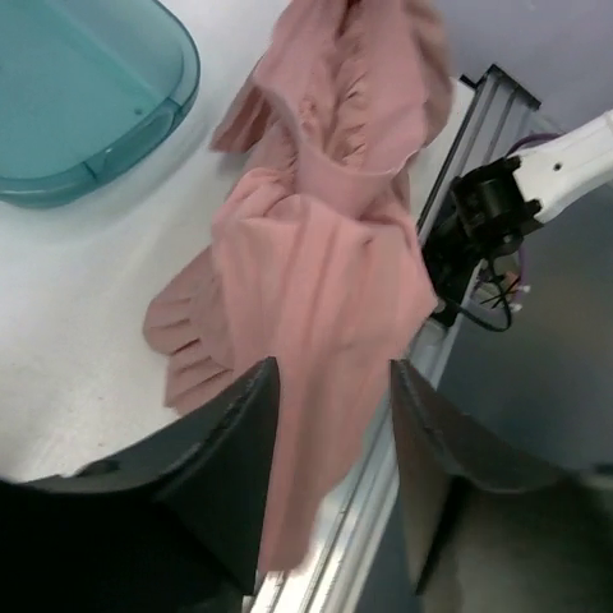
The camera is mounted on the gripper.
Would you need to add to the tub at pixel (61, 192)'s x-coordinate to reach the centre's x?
Yes.
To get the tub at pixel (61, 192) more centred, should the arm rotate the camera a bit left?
Yes.
